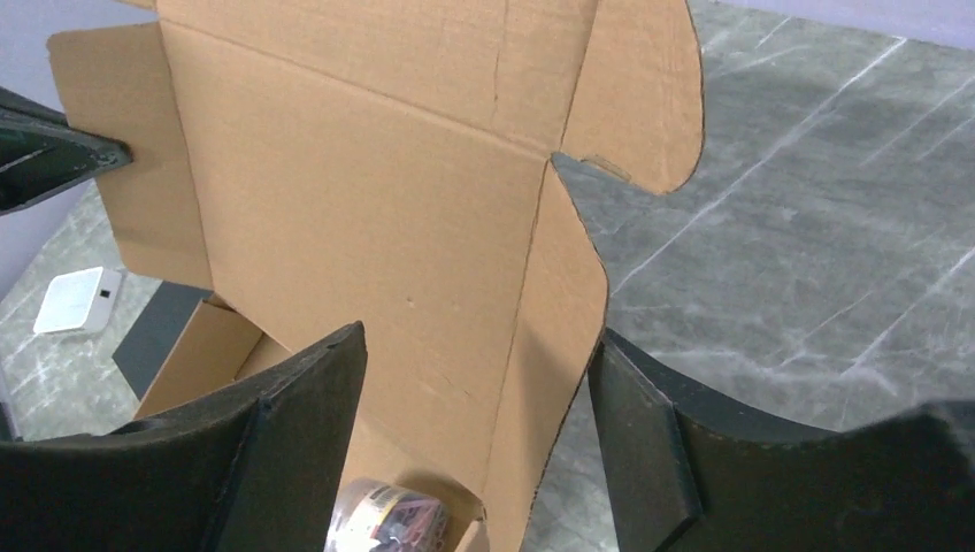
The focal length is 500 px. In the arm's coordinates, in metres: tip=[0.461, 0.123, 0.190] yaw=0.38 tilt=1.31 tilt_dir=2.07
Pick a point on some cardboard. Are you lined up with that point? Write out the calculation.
Cardboard: pixel (339, 192)
Spot straight below the gripper: (610, 415)
Gap right in the image ≈ -0.078 m
Gap up in the image ≈ 0.082 m
Image right, in the arm's axes = (cos(yaw), sin(yaw)) = (cos(0.38), sin(0.38)) = (0.929, 0.371)
Image up, in the arm's axes = (-sin(yaw), cos(yaw)) = (-0.371, 0.929)
Move = gap right * image right + gap up * image up = -0.078 * (0.929, 0.371) + 0.082 * (-0.371, 0.929) = (-0.103, 0.047) m
New position = tip + move = (0.461, 0.123) + (-0.103, 0.047) = (0.358, 0.170) m
Distance to move = sqrt((-0.103)^2 + 0.047^2) = 0.113 m
Lined up (within 0.02 m)? 0.113 >= 0.02, so no
